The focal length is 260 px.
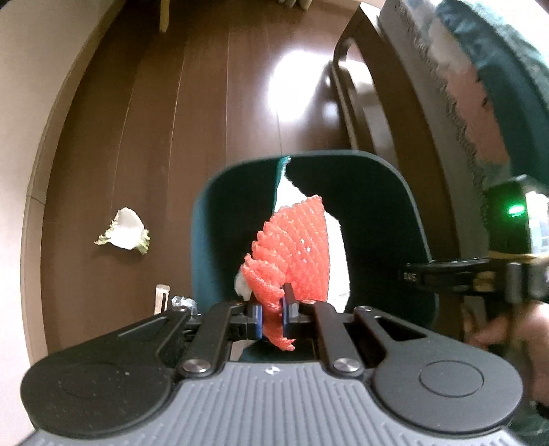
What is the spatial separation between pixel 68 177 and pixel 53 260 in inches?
8.68

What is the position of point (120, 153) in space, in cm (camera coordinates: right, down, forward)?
(-39.4, -19.4, 56.1)

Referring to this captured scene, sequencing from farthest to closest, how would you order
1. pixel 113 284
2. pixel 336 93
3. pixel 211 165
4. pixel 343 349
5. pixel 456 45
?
pixel 336 93, pixel 211 165, pixel 113 284, pixel 456 45, pixel 343 349

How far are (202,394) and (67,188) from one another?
0.710m

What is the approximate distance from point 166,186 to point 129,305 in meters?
0.294

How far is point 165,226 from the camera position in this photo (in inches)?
22.00

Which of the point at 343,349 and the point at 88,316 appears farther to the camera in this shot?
the point at 88,316

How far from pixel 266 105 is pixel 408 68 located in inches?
16.04

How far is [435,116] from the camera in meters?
0.401

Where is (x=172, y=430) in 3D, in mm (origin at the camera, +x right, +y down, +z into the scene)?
(-20, 40, 37)

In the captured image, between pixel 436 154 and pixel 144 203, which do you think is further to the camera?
pixel 144 203

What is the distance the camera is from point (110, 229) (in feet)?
1.676

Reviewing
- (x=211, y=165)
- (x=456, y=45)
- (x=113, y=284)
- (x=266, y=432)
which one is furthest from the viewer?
(x=211, y=165)

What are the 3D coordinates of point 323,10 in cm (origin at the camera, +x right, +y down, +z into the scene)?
(23.8, -105.0, 88.6)

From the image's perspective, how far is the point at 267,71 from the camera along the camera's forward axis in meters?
0.714

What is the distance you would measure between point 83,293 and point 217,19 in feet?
3.325

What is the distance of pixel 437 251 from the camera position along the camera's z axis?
17.33 inches

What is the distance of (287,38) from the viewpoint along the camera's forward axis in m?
0.772

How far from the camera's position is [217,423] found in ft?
0.133

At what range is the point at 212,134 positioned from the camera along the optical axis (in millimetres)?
629

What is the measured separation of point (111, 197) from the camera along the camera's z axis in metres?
0.537

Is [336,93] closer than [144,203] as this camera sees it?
No

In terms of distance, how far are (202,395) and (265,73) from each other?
0.848m
